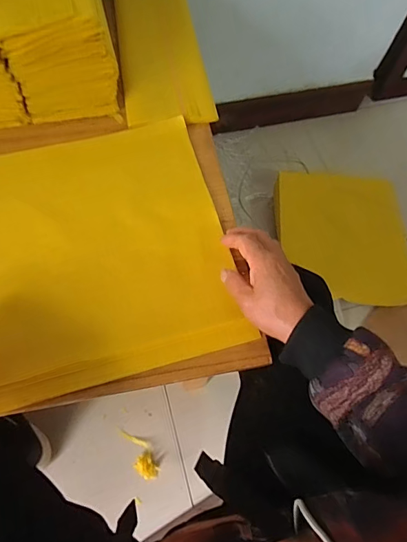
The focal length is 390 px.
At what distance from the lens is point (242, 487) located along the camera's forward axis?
0.426 m

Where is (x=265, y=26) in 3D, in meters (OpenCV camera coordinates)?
(0.149, -0.591, 0.903)

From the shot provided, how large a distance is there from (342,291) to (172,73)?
0.686 metres

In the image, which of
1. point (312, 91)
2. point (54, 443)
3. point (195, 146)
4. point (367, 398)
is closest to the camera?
point (367, 398)

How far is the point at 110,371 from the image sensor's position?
404 mm

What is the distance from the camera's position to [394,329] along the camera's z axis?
35.72 inches

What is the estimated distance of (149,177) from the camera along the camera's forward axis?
481 mm

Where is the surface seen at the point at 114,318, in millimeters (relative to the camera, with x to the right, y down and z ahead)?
(-97, 51, 423)

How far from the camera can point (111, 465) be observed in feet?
2.576

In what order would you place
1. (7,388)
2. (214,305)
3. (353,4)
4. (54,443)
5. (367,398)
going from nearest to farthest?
(367,398)
(7,388)
(214,305)
(54,443)
(353,4)

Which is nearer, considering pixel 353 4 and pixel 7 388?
pixel 7 388

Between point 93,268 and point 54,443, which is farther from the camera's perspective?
point 54,443

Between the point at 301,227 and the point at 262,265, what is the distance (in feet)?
2.224

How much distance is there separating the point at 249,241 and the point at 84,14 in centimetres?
31.9

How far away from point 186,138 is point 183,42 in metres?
0.190

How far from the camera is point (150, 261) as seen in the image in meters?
0.452

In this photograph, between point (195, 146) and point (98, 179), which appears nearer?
point (98, 179)

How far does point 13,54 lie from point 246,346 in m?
0.429

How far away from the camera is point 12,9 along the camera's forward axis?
43.2cm

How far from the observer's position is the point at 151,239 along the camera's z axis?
460mm

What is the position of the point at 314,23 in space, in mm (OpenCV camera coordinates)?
(265, -595, 900)

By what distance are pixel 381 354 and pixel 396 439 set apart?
0.214ft

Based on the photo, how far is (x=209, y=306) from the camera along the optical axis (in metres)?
0.441
